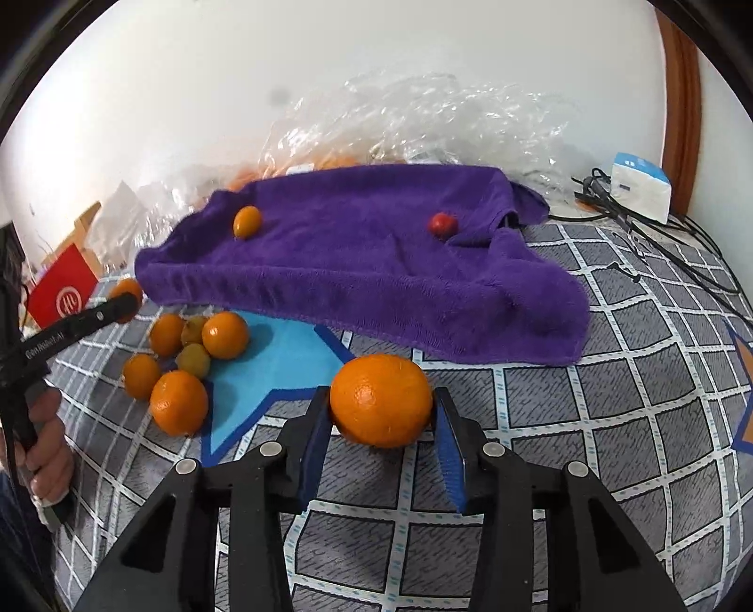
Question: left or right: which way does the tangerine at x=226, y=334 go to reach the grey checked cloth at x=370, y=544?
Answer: right

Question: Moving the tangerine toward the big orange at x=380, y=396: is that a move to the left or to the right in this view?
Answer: right

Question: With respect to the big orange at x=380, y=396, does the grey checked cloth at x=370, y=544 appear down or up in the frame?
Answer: down

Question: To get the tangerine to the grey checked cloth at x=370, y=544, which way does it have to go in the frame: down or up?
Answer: down

